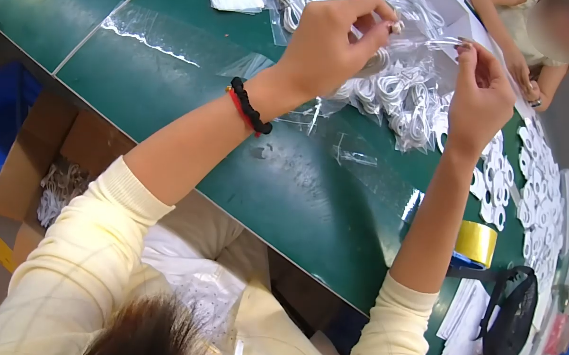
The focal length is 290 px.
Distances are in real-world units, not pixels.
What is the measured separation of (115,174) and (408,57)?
43.5 cm

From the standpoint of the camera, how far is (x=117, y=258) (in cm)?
21.3

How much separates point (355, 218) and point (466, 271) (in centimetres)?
29.6

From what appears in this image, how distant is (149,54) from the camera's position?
31.0 centimetres

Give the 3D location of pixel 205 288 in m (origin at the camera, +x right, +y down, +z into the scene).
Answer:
(-0.125, 0.180, 0.432)

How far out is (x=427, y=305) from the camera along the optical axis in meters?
0.319

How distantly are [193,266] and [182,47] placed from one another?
1.170 feet

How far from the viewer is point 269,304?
46.0cm

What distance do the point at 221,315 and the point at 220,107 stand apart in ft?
1.064

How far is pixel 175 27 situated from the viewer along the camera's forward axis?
1.053 ft

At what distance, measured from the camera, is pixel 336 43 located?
21.6 centimetres

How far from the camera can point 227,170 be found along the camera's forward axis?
32.9 centimetres

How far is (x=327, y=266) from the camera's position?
0.367 metres

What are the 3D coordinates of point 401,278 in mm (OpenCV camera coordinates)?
(153, 123, 332)

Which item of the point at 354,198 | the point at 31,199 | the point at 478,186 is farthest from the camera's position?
the point at 31,199

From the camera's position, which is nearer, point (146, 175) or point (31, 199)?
point (146, 175)

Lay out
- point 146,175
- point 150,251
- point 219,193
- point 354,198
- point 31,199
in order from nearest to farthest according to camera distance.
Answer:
1. point 146,175
2. point 219,193
3. point 354,198
4. point 150,251
5. point 31,199

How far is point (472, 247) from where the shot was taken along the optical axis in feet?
1.236

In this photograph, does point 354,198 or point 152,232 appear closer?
point 354,198

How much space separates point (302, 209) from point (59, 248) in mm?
272

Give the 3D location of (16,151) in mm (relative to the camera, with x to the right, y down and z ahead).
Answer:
(-734, -91, 547)

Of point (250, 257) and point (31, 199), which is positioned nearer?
point (250, 257)

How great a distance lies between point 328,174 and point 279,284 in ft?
3.315
